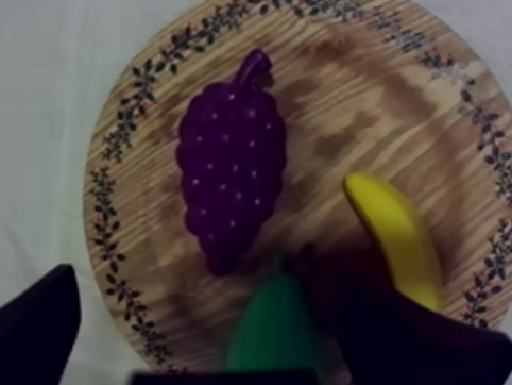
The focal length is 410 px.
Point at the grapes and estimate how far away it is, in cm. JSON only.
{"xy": [229, 172], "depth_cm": 23.5}
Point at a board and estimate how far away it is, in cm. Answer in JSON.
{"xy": [350, 107], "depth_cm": 25.4}
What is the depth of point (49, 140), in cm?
35.0
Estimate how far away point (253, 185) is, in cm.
23.9
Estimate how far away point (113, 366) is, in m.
0.34
